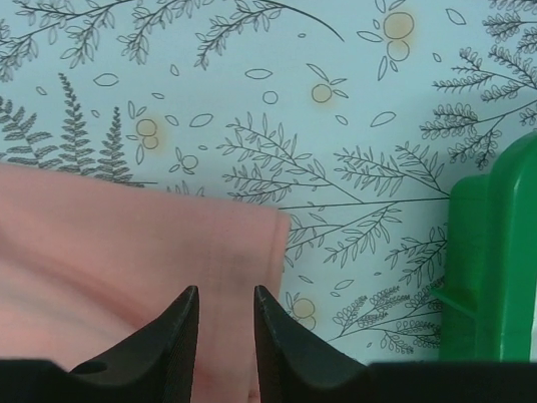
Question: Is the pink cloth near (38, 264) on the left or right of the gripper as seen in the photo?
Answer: left

